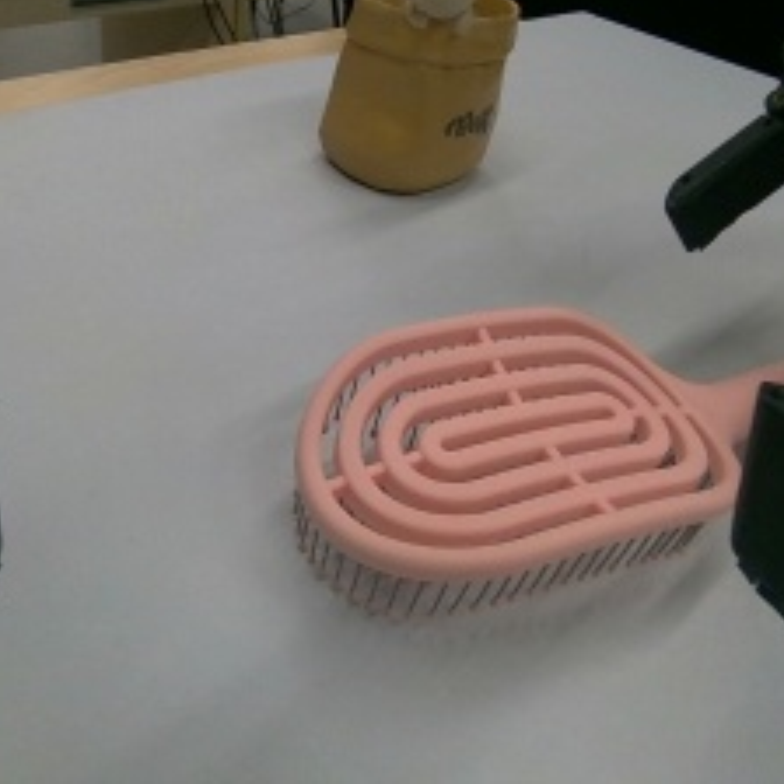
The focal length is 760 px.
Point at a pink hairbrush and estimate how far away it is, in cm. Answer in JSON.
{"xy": [502, 446], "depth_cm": 18.5}
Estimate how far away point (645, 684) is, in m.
0.17
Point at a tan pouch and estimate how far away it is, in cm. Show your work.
Location: (418, 92)
Opposite edges: (338, 67), (498, 105)
Size in the image = sqrt((498 - 338)**2 + (105 - 67)**2) = 164 px
Actual size ~ 7.6 cm
Distance from the camera = focal length * actual size / size in the image = 760 * 7.6 / 164 = 35.2 cm
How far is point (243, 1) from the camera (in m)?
1.66
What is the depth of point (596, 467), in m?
0.18
